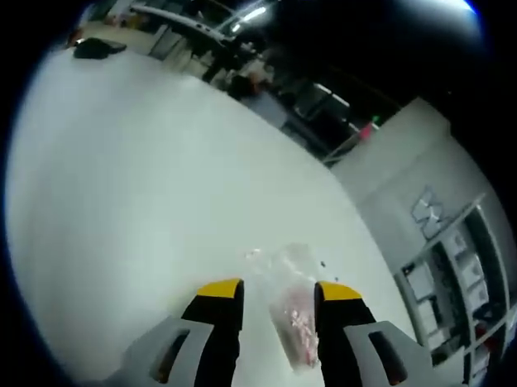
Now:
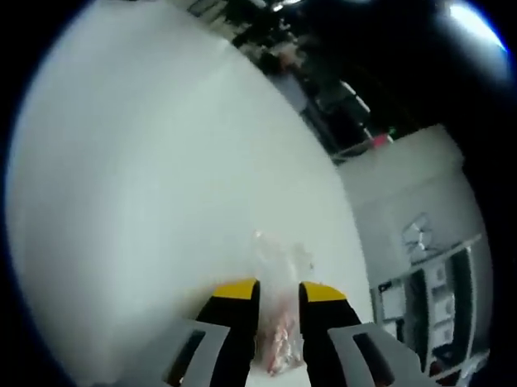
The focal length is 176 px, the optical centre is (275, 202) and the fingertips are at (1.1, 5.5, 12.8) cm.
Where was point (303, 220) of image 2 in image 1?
[306, 225]
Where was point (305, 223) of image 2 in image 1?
[308, 228]
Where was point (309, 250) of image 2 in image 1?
[317, 250]
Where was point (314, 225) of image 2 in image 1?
[318, 228]
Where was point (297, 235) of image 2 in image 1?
[301, 237]
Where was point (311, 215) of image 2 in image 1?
[313, 219]
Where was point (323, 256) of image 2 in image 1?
[335, 254]
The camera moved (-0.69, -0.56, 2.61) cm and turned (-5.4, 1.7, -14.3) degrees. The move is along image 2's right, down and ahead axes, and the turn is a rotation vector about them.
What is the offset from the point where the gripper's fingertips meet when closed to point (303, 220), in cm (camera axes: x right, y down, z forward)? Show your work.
Same point in image 1: (306, 225)
Lens distortion: small
With the camera's turn undone = (306, 225) rotated by (5.4, -1.7, 14.3) degrees = (296, 215)
Shift in x = 296 − 303 = -7 px, too small to triangulate
Depth by eye ≈ 25.0 cm
Right of the camera = (x − centre x) × depth / focal length = (303 − 275) × 25.0 / 176 = 4.0 cm
Down from the camera = (y − centre y) × depth / focal length = (220 − 202) × 25.0 / 176 = 2.6 cm
From the fingertips = (right, down, depth) − fingertips = (4.0, 2.6, 25.0) − (1.1, 5.5, 12.8) = (2.9, -2.9, 12.2) cm
Between the fingers? no
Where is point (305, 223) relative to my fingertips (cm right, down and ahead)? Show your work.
Same point in image 1: (308, 228)
Lens distortion: small
With the camera's turn undone = (308, 228) rotated by (5.4, -1.7, 14.3) degrees = (297, 218)
Shift in x = 297 − 305 = -8 px, too small to triangulate
Depth by eye ≈ 25.1 cm
Right of the camera ≈ 4.4 cm
Down from the camera ≈ 3.1 cm
From the fingertips = (right, down, depth) − fingertips = (4.4, 3.1, 25.1) − (1.1, 5.5, 12.8) = (3.3, -2.4, 12.3) cm
Between the fingers? no
